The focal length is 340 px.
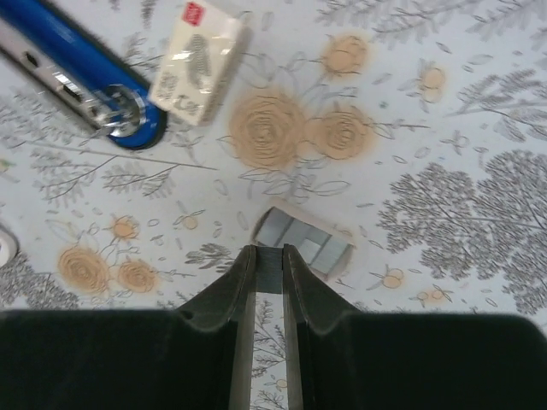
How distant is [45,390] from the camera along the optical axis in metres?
0.029

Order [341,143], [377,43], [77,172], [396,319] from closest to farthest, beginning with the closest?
1. [396,319]
2. [377,43]
3. [341,143]
4. [77,172]

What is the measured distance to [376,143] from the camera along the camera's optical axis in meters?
0.181

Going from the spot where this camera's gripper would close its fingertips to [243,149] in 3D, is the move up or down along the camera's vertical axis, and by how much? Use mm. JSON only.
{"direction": "up", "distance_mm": 53}

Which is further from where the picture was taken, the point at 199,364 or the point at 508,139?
the point at 508,139

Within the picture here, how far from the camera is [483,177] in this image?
180mm

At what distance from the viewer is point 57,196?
0.731 feet

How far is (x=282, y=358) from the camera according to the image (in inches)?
9.89

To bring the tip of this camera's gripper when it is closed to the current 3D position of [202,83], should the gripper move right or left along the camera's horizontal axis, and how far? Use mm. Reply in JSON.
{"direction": "left", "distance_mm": 33}

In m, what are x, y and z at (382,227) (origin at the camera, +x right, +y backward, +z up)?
(0.065, -0.199, -0.011)

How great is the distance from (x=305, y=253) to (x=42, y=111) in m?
0.181

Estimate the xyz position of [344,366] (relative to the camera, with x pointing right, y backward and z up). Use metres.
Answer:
(0.008, -0.038, -0.018)

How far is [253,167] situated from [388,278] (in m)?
0.110

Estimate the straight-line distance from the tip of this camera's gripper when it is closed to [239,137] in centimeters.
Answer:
7.5

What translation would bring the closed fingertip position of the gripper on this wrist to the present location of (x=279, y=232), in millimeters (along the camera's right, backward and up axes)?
(5, -49, 5)

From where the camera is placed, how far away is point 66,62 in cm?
16.4

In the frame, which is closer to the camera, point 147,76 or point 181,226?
point 147,76

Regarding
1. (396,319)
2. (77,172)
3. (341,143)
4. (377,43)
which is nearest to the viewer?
(396,319)

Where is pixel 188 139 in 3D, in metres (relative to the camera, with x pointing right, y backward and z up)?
(-0.050, -0.195, 0.040)

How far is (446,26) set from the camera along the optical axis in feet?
0.511

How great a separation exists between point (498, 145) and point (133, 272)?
240 millimetres

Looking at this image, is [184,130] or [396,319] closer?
[396,319]

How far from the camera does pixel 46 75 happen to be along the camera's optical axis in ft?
0.534

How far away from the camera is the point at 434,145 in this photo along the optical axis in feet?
0.581

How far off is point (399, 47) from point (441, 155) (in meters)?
0.060

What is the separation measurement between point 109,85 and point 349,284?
0.594 ft

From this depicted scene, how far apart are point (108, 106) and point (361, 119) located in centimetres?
12.9
